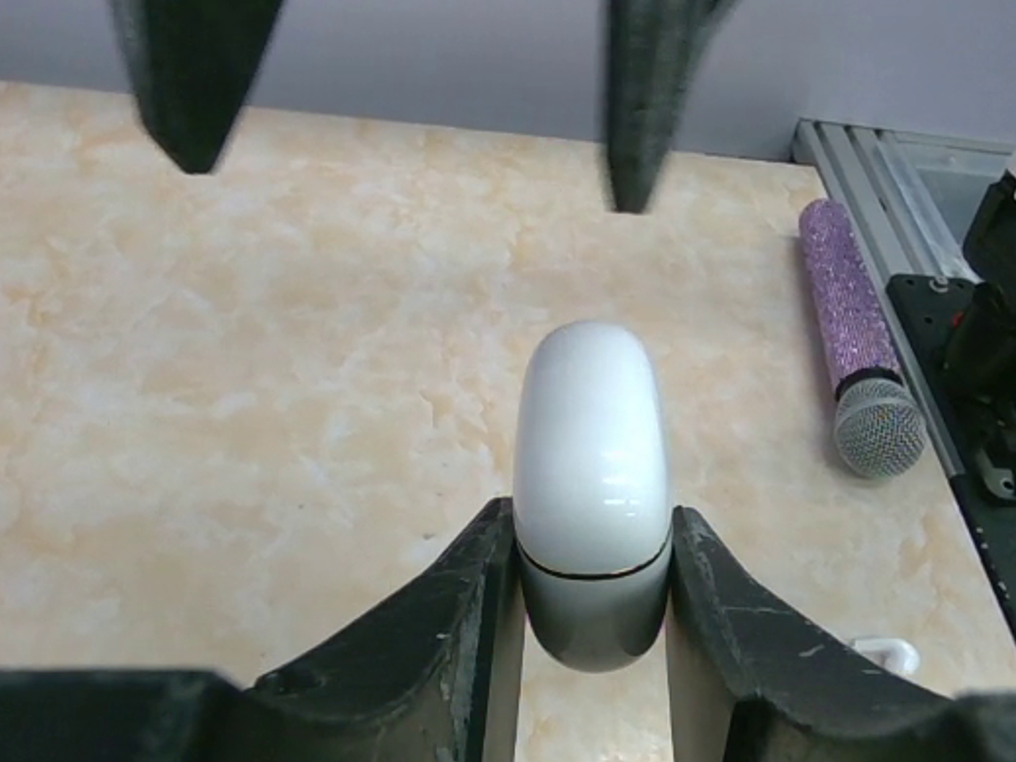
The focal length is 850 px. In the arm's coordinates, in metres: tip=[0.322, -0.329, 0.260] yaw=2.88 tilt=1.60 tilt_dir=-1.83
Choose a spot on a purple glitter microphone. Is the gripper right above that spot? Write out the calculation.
Purple glitter microphone: at (879, 420)
Where the gripper would land: (591, 529)
Error right in the image: about 0.183 m
Error up in the image: about 0.229 m
Image right, in the arm's axes = (cos(yaw), sin(yaw)) = (cos(2.88), sin(2.88)) = (-0.966, 0.259)
Image up, in the arm's axes = (-sin(yaw), cos(yaw)) = (-0.259, -0.966)
Move = error right * image right + error up * image up = 0.183 * (-0.966, 0.259) + 0.229 * (-0.259, -0.966) = (-0.236, -0.174) m
New position = tip + move = (0.322, -0.329) + (-0.236, -0.174) = (0.086, -0.503) m
Distance to move = sqrt((-0.236)^2 + (-0.174)^2) = 0.293 m
Lined up (within 0.02 m)? 0.293 >= 0.02, so no
